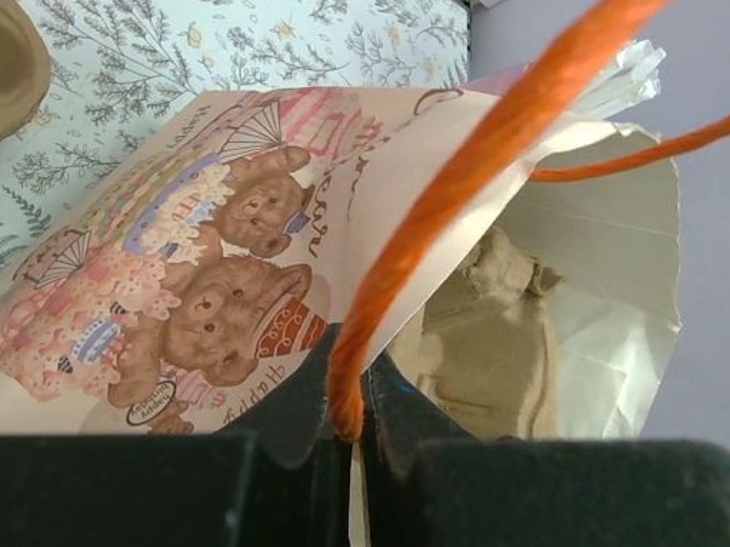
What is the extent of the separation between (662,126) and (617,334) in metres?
0.385

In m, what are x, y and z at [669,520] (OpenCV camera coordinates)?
(0.017, 0.014, 0.031)

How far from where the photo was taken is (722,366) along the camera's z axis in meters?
0.488

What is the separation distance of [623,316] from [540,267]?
50 millimetres

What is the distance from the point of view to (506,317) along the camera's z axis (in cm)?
23.4

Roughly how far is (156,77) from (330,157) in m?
0.220

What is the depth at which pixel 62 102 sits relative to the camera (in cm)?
33.6

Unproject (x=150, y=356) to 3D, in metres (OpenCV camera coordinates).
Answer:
(-0.080, 0.031, 0.208)

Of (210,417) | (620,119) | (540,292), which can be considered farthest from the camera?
(620,119)

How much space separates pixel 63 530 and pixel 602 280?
0.250m

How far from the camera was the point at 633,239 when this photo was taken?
23.1cm

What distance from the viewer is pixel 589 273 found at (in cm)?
24.9

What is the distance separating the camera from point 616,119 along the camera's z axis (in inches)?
22.71

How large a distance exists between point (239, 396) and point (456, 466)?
15.7cm

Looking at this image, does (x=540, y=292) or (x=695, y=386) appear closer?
(x=540, y=292)

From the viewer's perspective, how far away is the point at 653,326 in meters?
0.242

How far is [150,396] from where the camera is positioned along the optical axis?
198mm

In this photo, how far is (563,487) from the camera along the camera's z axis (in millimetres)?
32

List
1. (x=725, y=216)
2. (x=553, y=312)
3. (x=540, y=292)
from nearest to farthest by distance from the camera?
(x=540, y=292), (x=553, y=312), (x=725, y=216)

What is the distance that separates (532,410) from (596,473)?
0.203m

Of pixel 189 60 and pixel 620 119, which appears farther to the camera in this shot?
pixel 620 119

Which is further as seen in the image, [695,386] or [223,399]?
[695,386]

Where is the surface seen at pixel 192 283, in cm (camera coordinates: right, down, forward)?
(-6.9, 0.4, 22.2)
